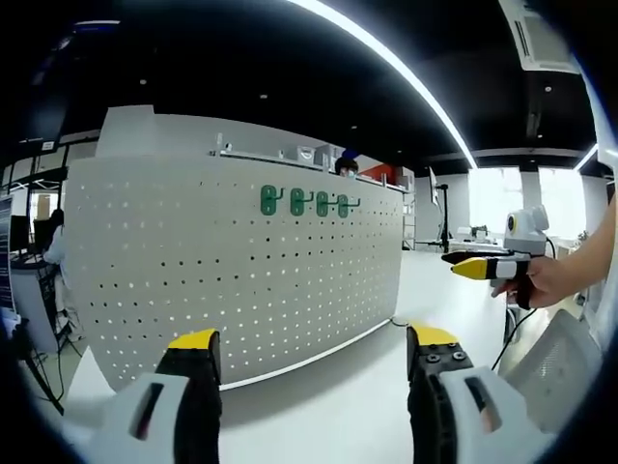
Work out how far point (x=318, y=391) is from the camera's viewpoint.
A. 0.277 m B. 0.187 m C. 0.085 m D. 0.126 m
A. 0.277 m
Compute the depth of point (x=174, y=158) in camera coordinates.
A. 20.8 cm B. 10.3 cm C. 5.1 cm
A. 20.8 cm
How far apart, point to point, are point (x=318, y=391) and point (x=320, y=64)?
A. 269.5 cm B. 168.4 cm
A. 269.5 cm
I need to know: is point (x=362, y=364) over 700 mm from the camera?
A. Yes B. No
B. No
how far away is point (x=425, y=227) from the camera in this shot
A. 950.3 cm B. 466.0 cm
B. 466.0 cm
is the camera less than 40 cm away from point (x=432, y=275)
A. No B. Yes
A. No
